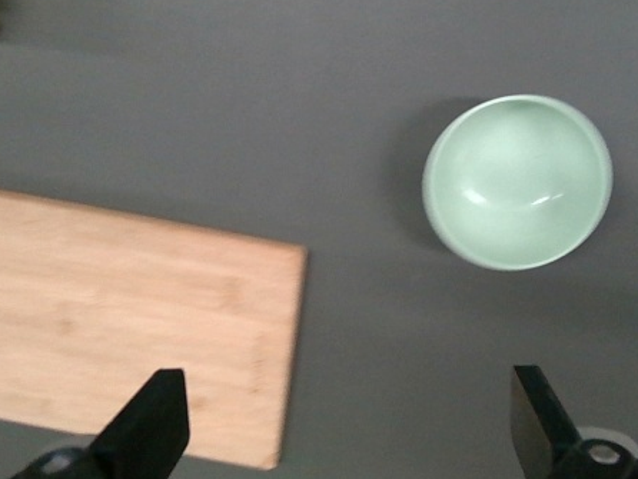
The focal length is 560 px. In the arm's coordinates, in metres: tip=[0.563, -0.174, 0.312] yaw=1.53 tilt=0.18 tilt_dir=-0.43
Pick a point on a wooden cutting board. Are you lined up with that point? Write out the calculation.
Wooden cutting board: at (75, 300)
Where the gripper would land: (399, 173)
Gap right in the picture ~ -0.300 m
Gap up in the picture ~ -0.116 m
Picture right, in the arm's axes = (cos(yaw), sin(yaw)) = (cos(1.53), sin(1.53)) = (0.041, 0.999)
Picture up, in the arm's axes = (-sin(yaw), cos(yaw)) = (-0.999, 0.041)
Move = gap right * picture right + gap up * picture up = -0.300 * (0.041, 0.999) + (-0.116) * (-0.999, 0.041) = (0.104, -0.304) m
Target = tip + move = (0.563, -0.174) + (0.104, -0.304) = (0.667, -0.478) m
Distance to move = sqrt(0.104**2 + (-0.304)**2) = 0.321 m
Lined up (within 0.02 m)? 0.321 >= 0.02, so no
